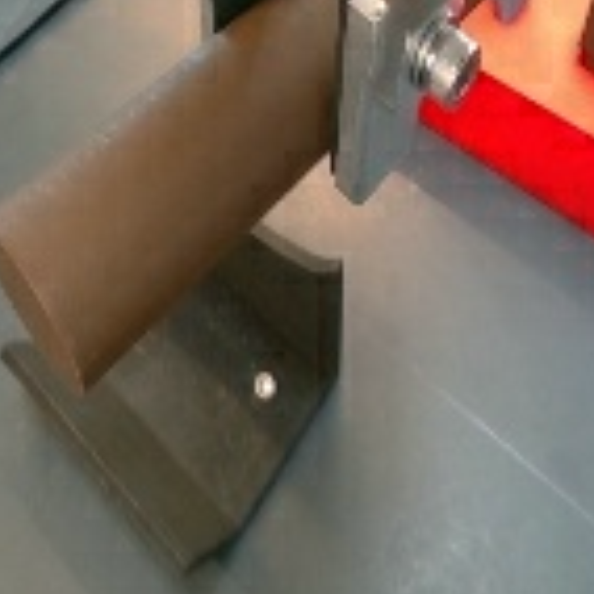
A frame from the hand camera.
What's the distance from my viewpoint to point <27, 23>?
43.1 centimetres, roughly.

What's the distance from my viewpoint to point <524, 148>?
35.1 centimetres, roughly.

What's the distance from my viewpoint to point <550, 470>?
30.6 centimetres, roughly.

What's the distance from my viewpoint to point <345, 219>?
36.6 centimetres, roughly.

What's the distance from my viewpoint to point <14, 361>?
29.6 centimetres, roughly.

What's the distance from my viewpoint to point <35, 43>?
43.5 centimetres, roughly.

